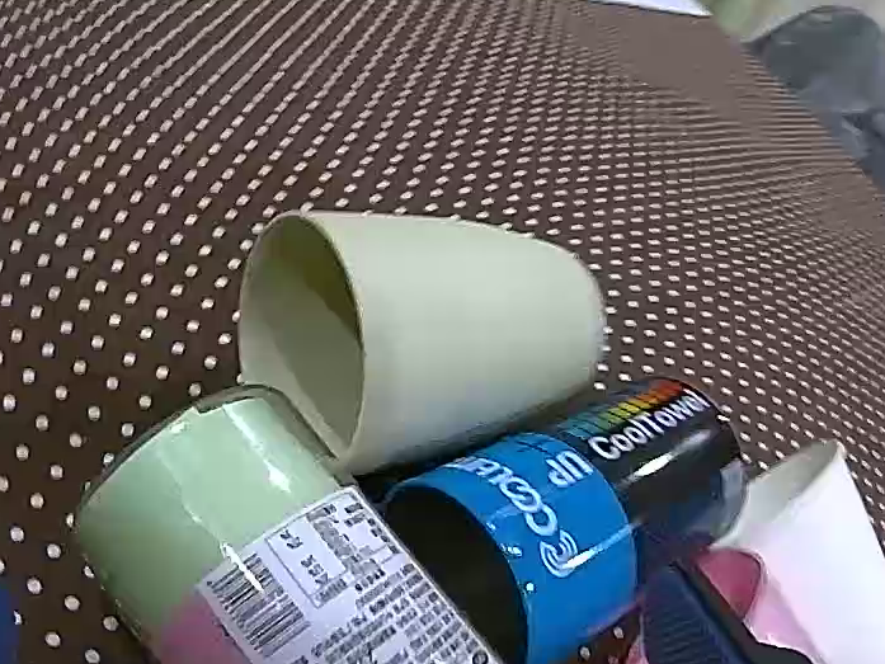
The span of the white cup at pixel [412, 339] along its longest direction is 0.116 meters.
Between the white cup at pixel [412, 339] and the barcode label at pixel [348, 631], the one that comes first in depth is the barcode label.
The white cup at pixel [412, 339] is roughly 0.070 meters across.
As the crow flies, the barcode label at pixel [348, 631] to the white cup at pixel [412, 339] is 0.078 meters.
